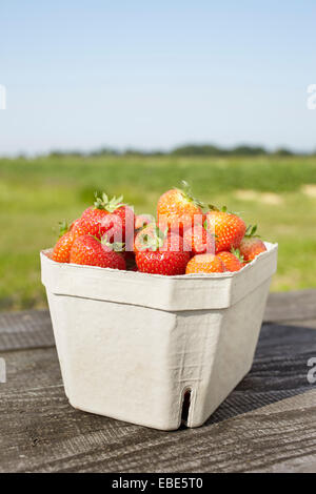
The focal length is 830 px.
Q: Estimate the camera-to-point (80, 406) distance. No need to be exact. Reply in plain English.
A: It's roughly 50 centimetres from the lens.
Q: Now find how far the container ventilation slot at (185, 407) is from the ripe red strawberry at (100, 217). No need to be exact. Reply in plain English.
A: Roughly 13 centimetres.
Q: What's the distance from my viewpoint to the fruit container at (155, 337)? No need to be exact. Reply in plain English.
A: Its depth is about 47 centimetres.
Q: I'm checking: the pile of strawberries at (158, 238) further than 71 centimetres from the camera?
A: No
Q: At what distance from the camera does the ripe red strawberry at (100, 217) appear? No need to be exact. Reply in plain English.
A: It's about 50 centimetres away.
